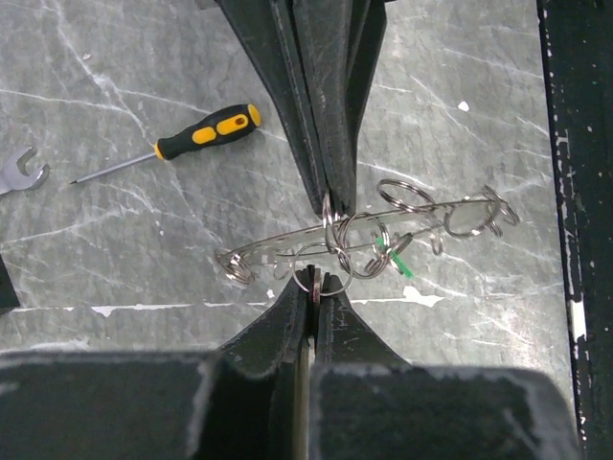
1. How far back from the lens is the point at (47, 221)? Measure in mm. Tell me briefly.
The estimated depth of the point at (47, 221) from the camera is 431 mm.
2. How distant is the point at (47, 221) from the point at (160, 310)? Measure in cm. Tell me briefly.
distance from the point at (160, 310) to the point at (47, 221) is roughly 15.2 cm
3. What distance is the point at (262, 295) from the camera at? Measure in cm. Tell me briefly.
From the lens, the point at (262, 295) is about 38.1 cm away.
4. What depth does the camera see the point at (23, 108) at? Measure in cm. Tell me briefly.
In camera coordinates, the point at (23, 108) has a depth of 45.3 cm.
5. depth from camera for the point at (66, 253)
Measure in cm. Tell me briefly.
The camera is separated from the point at (66, 253) by 42.3 cm.
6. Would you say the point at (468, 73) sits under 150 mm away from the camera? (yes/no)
no
